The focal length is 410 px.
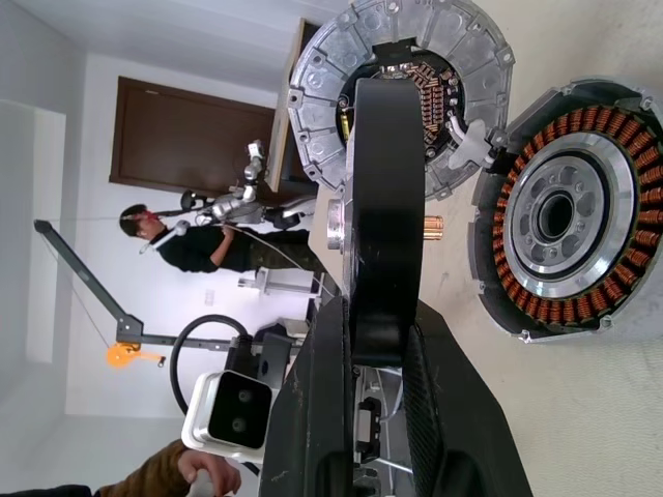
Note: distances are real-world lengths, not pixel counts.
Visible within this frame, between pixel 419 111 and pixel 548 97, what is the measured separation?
0.089 meters

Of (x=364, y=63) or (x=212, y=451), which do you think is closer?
(x=364, y=63)

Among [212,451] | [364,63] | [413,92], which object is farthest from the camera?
[212,451]

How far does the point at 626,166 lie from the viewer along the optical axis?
12.5 cm

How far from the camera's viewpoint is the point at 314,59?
0.457 ft

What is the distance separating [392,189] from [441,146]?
10.2 cm

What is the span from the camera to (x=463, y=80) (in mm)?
152

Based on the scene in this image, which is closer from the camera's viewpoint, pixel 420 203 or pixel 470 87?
pixel 420 203

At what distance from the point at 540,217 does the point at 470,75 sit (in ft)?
0.198

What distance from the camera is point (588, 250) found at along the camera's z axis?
13.4 cm

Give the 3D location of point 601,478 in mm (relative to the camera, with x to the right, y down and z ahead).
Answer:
(98, 82, 142)

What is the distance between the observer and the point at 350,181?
0.288 feet

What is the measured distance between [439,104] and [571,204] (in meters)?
0.061

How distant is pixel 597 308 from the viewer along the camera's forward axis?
5.02 inches

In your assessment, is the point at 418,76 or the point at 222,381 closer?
the point at 418,76

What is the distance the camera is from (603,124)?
13.5cm

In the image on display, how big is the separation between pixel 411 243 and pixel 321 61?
0.298ft

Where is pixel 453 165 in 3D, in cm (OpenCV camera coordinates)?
(5.4, -3.5, 17.2)

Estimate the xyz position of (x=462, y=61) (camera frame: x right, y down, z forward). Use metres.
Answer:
(0.050, -0.068, 0.148)

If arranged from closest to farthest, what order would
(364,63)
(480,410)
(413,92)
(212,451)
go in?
1. (480,410)
2. (413,92)
3. (364,63)
4. (212,451)

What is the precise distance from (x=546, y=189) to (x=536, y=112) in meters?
0.030

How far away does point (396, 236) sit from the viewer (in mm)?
78

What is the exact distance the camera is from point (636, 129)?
12.4cm
